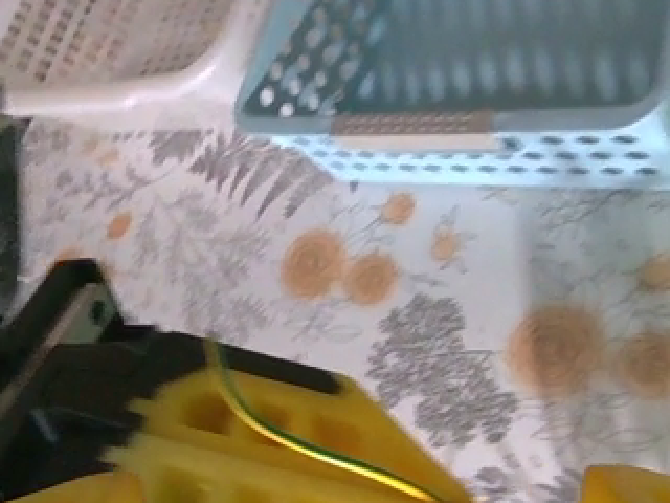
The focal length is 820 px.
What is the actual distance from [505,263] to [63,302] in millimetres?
236

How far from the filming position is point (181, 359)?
0.534ft

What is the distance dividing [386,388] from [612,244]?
123 millimetres

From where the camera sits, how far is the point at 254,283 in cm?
46.4

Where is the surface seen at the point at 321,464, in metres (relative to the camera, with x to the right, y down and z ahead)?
(-0.002, 0.038, 0.148)

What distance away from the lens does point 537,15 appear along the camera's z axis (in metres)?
0.417

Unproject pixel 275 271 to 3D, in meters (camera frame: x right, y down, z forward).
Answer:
(-0.033, 0.011, 0.458)

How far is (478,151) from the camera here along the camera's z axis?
354 millimetres

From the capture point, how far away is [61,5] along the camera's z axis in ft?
1.921

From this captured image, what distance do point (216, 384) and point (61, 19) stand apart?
0.501m

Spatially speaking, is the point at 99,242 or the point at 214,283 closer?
the point at 214,283

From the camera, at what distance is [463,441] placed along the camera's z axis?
356 mm

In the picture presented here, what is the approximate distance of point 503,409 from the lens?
35.2 cm

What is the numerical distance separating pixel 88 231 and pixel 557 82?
1.115ft

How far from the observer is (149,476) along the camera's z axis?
14.2 cm

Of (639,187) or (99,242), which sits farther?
(99,242)

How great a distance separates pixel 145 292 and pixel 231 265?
2.75 inches

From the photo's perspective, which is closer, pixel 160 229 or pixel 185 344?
pixel 185 344

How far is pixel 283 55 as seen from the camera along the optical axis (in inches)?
16.39

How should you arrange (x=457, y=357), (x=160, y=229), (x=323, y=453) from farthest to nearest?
(x=160, y=229) → (x=457, y=357) → (x=323, y=453)

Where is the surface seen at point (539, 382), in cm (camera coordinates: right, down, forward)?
(8.6, 5.5, 34.7)

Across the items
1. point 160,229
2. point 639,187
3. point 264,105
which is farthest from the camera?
point 160,229

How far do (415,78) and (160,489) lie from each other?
1.130 ft
